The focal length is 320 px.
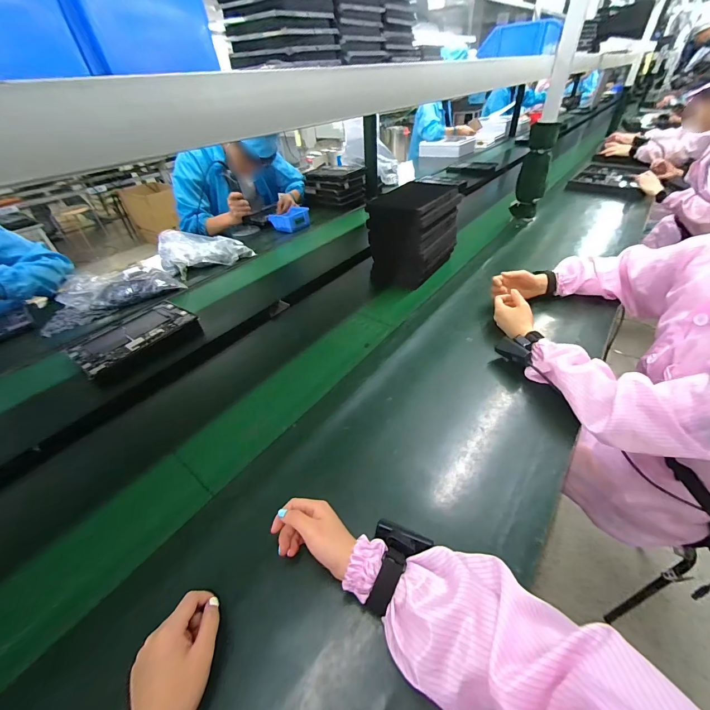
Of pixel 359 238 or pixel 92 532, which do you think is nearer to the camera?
pixel 92 532

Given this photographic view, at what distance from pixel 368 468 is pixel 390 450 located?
46mm

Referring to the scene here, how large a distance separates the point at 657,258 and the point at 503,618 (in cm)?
75.1

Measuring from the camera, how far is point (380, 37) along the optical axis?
82.1 cm

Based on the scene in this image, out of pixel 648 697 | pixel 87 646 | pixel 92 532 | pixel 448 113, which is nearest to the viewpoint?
pixel 648 697

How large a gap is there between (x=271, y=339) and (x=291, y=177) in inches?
40.21

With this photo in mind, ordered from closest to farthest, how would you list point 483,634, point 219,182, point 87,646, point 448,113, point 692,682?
point 483,634 → point 87,646 → point 692,682 → point 219,182 → point 448,113

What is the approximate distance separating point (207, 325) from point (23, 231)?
6.291 ft

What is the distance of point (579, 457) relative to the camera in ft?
2.16

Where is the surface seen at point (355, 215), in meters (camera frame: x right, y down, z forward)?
(0.001, -0.538, 1.228)

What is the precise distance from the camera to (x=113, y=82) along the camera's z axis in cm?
22.8

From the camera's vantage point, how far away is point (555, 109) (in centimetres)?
92.9

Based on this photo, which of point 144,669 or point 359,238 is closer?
point 144,669

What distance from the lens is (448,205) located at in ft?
2.73

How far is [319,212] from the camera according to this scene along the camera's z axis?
1.31m

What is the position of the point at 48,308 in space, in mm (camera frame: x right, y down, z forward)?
(-873, -133, 905)

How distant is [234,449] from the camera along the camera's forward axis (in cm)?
55.4

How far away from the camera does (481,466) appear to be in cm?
49.0

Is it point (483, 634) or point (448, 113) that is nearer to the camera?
point (483, 634)

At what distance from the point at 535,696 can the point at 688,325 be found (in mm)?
587

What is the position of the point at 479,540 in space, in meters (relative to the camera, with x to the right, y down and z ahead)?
(0.161, 0.240, 0.411)

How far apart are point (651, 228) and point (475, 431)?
1571 mm

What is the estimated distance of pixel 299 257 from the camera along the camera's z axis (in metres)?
1.11
